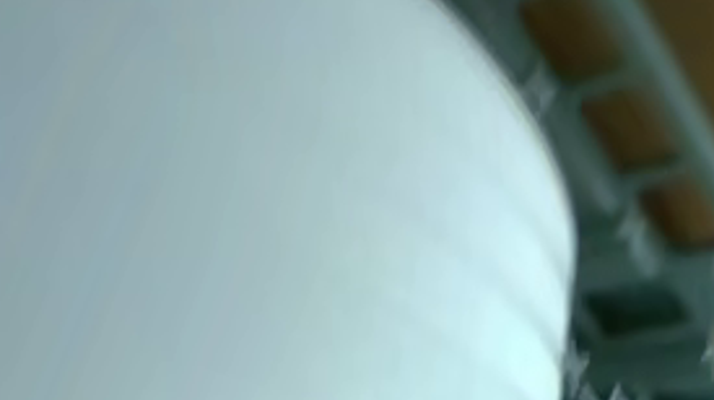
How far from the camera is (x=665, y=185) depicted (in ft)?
0.968

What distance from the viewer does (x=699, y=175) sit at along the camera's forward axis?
286 mm

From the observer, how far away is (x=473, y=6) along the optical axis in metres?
0.271

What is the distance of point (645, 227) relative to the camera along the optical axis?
30.0 cm
